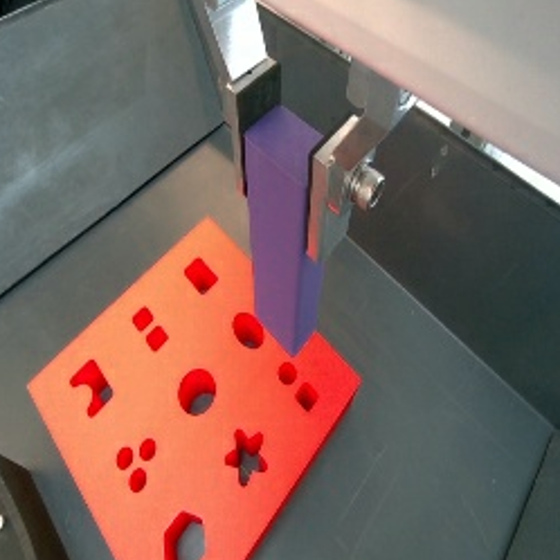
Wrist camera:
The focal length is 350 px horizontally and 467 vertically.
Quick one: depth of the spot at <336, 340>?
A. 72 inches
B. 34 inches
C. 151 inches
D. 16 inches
D

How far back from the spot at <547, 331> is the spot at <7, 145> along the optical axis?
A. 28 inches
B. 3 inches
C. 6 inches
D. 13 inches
B

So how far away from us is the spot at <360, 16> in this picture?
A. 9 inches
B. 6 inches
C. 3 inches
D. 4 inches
C

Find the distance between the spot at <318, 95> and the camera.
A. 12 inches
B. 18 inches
B

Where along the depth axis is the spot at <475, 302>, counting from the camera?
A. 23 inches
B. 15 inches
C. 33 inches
B

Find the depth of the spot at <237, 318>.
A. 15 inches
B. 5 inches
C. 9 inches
A

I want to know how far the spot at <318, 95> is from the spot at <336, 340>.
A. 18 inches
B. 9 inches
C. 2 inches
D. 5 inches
B

